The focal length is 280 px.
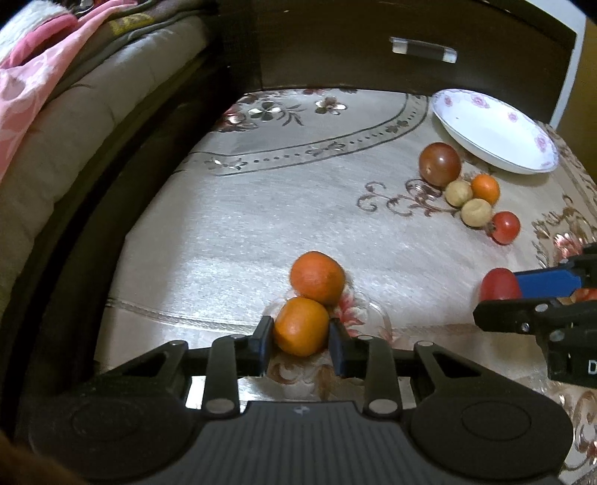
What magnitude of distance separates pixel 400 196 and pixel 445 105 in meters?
0.194

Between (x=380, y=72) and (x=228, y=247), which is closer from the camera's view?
(x=228, y=247)

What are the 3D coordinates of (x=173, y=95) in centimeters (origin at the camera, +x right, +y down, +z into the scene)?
(-14.5, -18.5, 25.2)

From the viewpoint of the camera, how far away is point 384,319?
172mm

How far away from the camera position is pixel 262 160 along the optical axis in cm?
26.4

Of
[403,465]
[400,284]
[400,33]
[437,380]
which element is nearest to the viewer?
[403,465]

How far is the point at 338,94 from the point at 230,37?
17.5 centimetres

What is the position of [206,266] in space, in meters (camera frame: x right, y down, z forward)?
(-0.068, 0.006, 0.195)

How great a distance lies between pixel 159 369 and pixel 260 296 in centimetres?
10.9

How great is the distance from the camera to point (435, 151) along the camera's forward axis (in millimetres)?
216

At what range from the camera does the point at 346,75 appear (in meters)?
0.325

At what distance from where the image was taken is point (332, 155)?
266 mm

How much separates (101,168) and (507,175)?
399 mm

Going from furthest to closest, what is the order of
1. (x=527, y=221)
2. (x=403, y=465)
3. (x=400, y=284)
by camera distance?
(x=527, y=221), (x=400, y=284), (x=403, y=465)

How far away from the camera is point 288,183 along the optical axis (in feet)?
0.803

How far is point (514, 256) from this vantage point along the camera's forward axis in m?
0.189

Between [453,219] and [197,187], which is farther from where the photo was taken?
[197,187]

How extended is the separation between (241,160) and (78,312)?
20.4 centimetres

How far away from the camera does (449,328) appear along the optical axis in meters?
0.164

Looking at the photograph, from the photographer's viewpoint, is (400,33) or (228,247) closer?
(228,247)

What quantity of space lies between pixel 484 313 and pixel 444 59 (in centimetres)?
33.9

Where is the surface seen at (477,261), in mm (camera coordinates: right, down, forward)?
(141, 2, 191)

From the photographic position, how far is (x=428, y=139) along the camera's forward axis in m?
0.282
